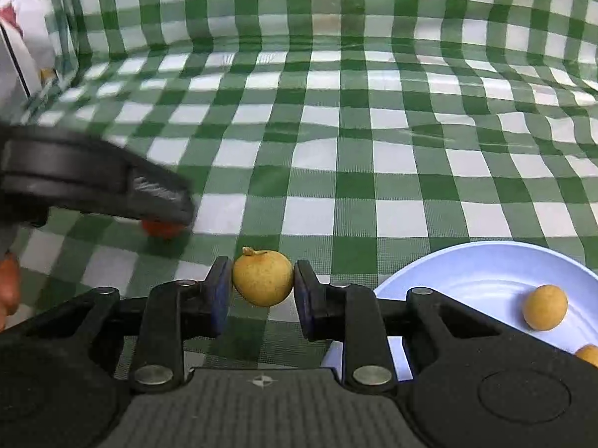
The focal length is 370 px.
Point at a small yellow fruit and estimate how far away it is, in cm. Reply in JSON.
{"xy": [263, 277], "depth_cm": 13.1}
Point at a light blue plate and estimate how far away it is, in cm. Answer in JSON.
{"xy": [466, 270], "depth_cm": 18.0}
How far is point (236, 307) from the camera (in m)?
0.204
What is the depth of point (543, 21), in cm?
33.5
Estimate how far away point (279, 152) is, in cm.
29.2
